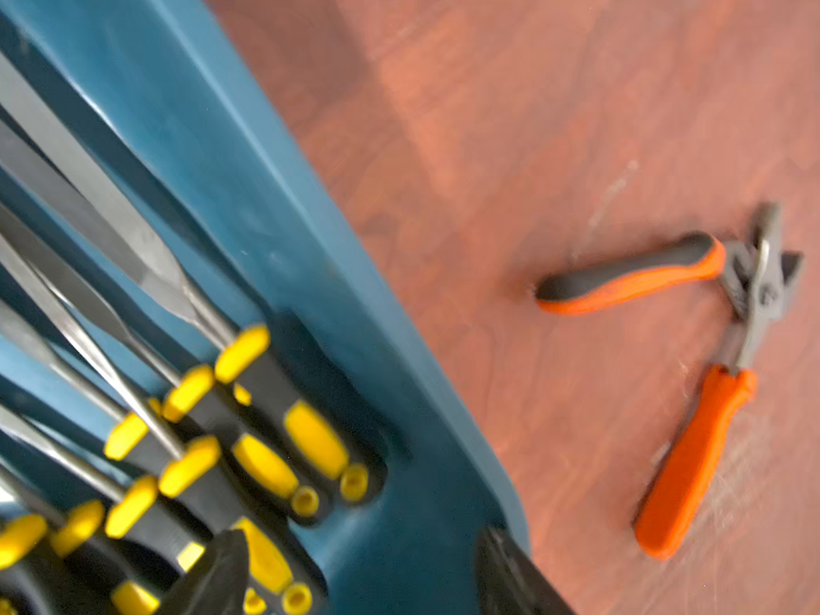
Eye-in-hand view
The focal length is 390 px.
the shallow teal plastic storage box near (95, 59) in-plane TCP correction	0.06 metres left, 0.10 metres up
jaw tips to the shallow teal plastic storage box near (95, 59) forward along the gripper's pointing direction	0.04 metres
